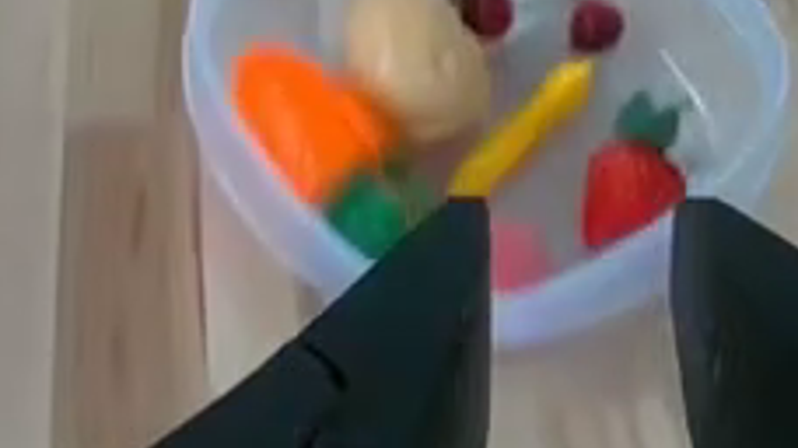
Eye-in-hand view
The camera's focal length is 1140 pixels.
Q1. Given that the carrot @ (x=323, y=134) won't move, must the strawberry @ (x=635, y=183) go left or right to reach it?
(A) left
(B) right
A1. A

Q2. Would the gripper, opening to 1 cm, be too small for the carrot?
(A) Yes
(B) No
A2. A

